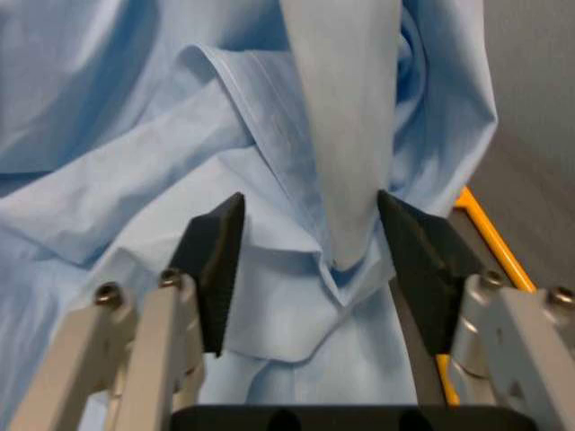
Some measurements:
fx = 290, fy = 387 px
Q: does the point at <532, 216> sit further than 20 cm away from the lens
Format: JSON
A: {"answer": true}
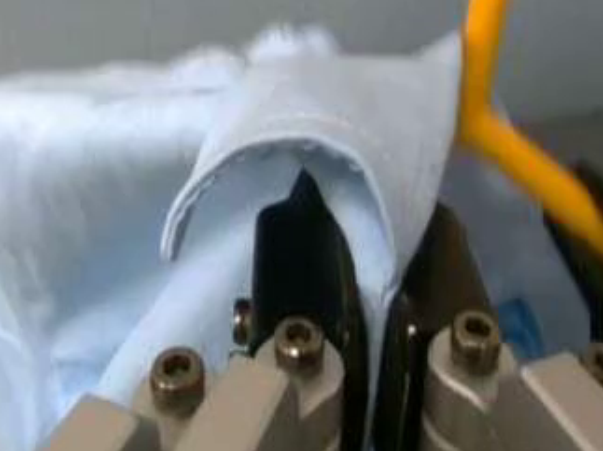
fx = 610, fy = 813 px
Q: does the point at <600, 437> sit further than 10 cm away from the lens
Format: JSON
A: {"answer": false}
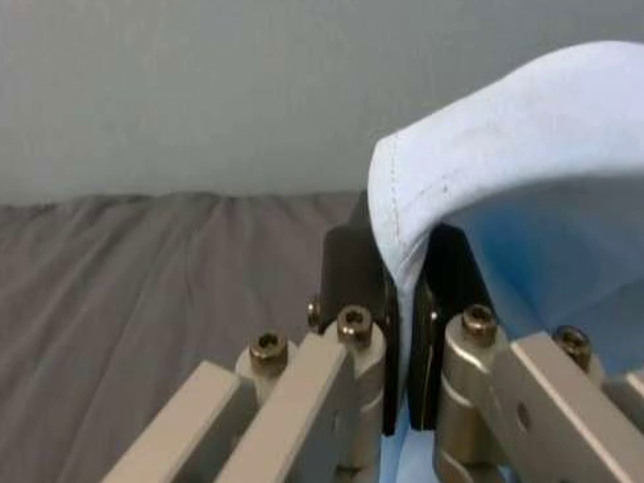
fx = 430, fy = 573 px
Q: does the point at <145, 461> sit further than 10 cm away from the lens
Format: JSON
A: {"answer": false}
